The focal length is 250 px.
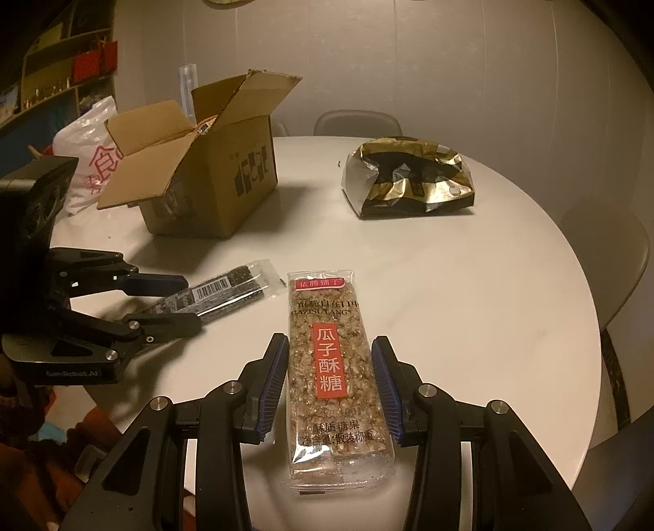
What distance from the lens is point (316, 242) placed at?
0.243m

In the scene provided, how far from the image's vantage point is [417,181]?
0.278 meters

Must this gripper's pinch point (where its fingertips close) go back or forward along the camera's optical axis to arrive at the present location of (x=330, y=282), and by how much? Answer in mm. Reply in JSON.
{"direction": "forward", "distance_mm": 31}

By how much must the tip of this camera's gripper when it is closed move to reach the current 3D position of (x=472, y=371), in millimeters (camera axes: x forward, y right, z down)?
(2, 91, 23)

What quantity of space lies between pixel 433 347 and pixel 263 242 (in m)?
0.184

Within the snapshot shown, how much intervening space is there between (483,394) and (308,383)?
0.106 metres

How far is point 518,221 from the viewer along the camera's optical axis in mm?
284

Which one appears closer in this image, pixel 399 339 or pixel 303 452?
pixel 303 452

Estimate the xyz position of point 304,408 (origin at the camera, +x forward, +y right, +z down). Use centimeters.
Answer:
(9.8, -0.9, 5.6)

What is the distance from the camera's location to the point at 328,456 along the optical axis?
0.082m

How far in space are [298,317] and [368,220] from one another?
0.566ft

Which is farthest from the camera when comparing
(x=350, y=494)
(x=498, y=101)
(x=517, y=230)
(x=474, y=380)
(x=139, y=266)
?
(x=498, y=101)

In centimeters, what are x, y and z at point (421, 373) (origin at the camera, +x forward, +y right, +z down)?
(13.5, 5.7, 5.7)

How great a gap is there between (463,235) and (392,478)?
0.246 meters

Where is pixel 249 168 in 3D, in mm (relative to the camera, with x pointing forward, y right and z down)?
(268, -91, -130)

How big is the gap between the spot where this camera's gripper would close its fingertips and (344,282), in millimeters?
48

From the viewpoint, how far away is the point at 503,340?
146mm

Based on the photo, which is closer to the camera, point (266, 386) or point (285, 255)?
point (266, 386)

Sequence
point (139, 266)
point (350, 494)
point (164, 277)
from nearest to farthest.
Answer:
point (350, 494) < point (164, 277) < point (139, 266)

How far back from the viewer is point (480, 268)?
0.206m

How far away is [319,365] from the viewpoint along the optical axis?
11.4 cm

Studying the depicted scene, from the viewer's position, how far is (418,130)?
37.81 inches

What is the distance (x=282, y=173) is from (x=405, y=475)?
1.473ft

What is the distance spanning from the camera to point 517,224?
27.5cm

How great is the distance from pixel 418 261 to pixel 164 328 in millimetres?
209

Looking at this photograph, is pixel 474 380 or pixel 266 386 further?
pixel 474 380

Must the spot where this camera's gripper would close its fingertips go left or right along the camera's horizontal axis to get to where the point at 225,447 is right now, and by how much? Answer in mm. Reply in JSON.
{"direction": "left", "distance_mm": 29}
